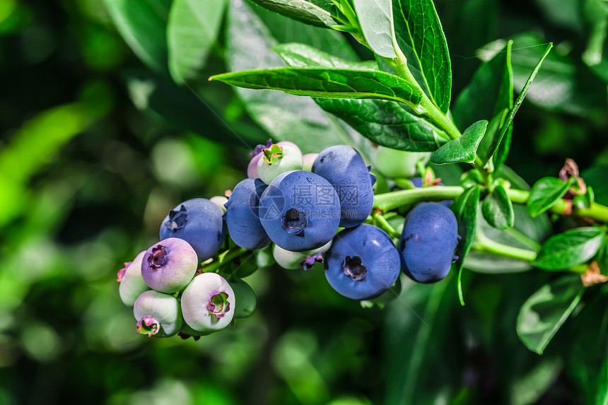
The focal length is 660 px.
(1) What's the z-distance of the ripe blue blueberry located at (300, 210) from the camera? I need it in cm.
Solution: 12
(2) Guess how far the green leaf located at (326, 83) is from the lens. I need it in cm.
Solution: 13
(3) How far would I have to move to get from the unripe white blueberry located at (208, 302) to the green leaf located at (326, 83) in a straight line? I need it in cm.
Solution: 5
(4) Estimate how far from the lens the unripe white blueberry located at (208, 302) is. I need it in cm.
Solution: 13
(5) Let me know the depth of the spot at pixel (365, 242). I need it in cm.
Solution: 14
(6) Judging from the image, how far is the ripe blue blueberry located at (300, 210) from the spot at pixel (324, 0)? I need it in cm.
Solution: 5
(7) how far between the spot at pixel (271, 208) and the spot at pixel (176, 261)
I need it in cm.
Solution: 2
(8) the depth at the spot at pixel (324, 0)? I need it in cm.
Solution: 14
